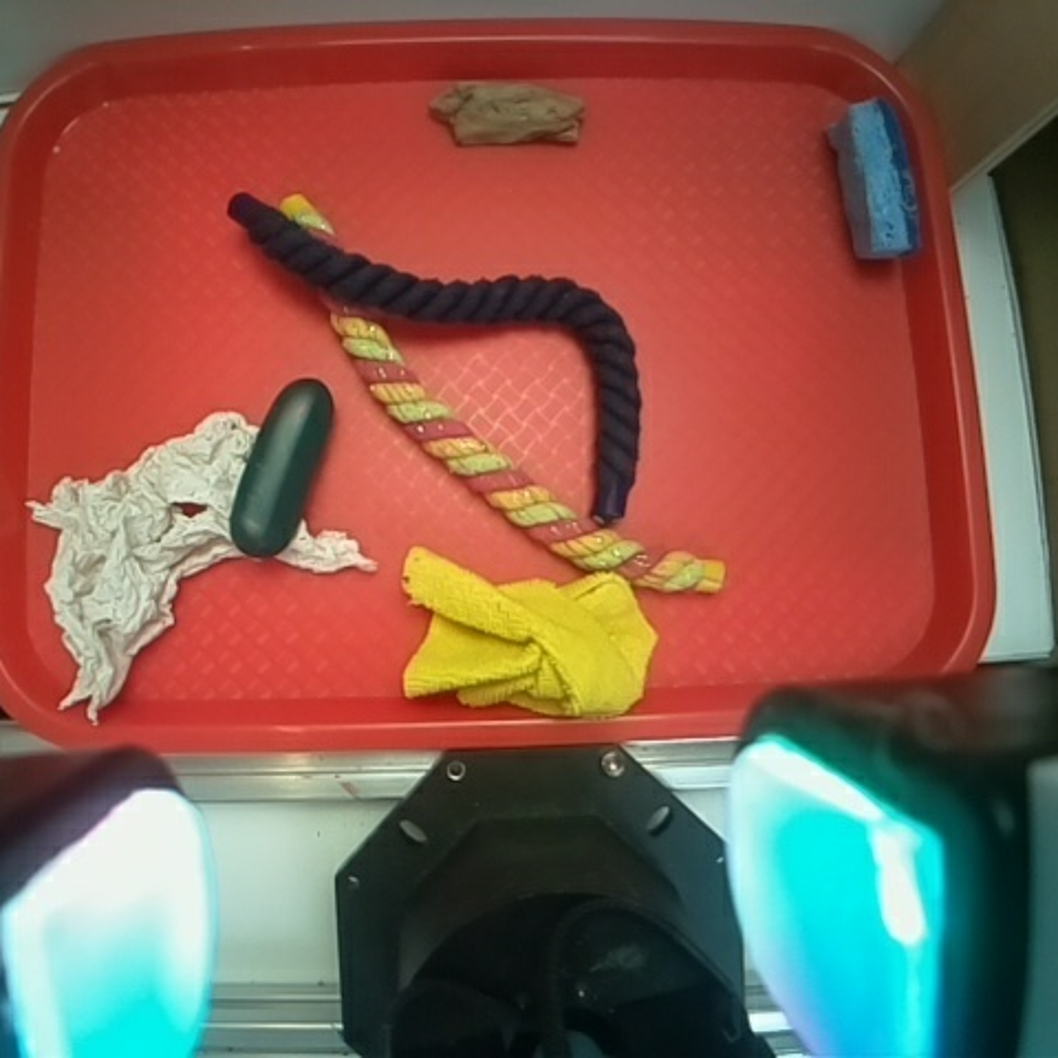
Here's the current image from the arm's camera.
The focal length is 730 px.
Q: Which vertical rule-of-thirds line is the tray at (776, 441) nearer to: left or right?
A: right
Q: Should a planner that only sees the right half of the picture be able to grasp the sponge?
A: yes
